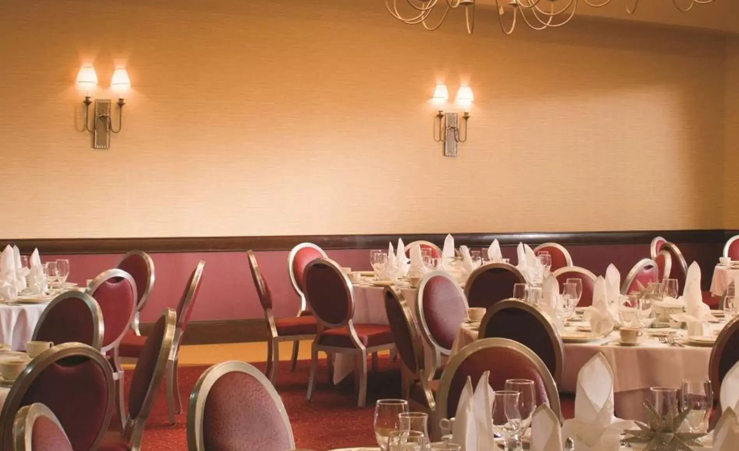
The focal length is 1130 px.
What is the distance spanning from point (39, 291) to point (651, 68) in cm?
810

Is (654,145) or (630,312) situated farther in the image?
(654,145)

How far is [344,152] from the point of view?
11.0 metres

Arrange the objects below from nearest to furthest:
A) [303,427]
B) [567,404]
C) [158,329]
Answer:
[158,329], [567,404], [303,427]

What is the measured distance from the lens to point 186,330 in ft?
34.7

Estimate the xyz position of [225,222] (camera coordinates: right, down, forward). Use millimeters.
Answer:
(-1344, -24, 10526)

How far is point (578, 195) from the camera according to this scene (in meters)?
12.4

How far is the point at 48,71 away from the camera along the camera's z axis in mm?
9817

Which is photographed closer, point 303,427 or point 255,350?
point 303,427

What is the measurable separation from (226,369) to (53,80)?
23.6ft

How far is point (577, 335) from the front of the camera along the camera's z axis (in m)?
5.39

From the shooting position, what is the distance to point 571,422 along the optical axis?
111 inches

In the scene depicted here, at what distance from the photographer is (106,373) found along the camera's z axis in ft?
12.5

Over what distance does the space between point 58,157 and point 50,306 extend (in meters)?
4.88

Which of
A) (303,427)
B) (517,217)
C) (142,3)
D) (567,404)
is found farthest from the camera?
(517,217)

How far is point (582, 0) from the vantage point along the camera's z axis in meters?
11.9

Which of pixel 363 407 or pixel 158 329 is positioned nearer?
pixel 158 329

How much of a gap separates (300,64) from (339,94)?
0.48m

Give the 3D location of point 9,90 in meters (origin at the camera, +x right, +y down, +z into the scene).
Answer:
(-3.06, -1.15, 9.68)

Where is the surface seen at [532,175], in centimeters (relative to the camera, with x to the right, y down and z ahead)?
(176, -53, 1212)

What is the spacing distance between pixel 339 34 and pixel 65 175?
2972 mm

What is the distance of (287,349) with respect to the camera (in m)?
10.4

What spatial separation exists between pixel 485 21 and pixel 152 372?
27.4 feet
